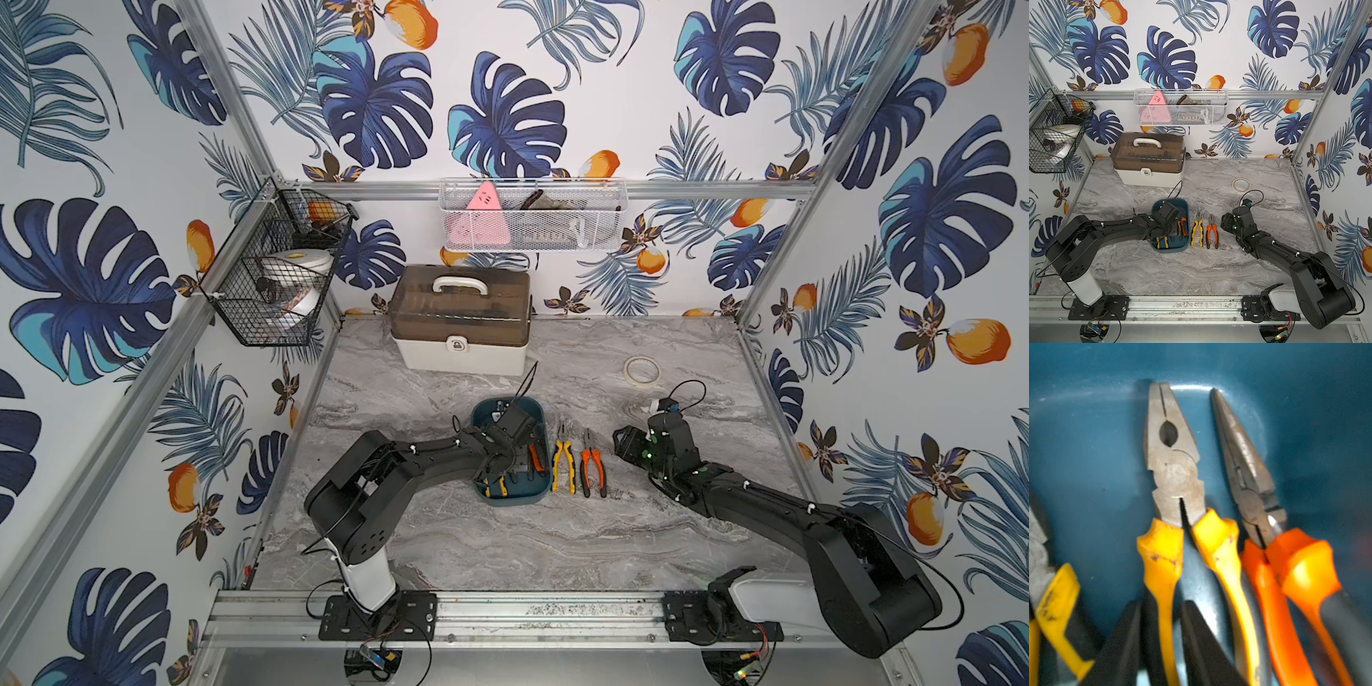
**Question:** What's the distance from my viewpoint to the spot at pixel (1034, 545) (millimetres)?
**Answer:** 62 millimetres.

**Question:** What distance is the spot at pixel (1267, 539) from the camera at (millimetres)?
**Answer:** 90 millimetres.

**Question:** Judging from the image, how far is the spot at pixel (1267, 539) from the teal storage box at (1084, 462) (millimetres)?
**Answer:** 89 millimetres.

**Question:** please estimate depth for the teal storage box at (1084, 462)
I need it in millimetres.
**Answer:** 82 millimetres.

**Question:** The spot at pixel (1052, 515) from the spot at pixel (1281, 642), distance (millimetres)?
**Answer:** 117 millimetres.

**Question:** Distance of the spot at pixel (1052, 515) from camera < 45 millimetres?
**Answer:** No.

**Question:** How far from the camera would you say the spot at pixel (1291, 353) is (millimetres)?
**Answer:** 75 millimetres.

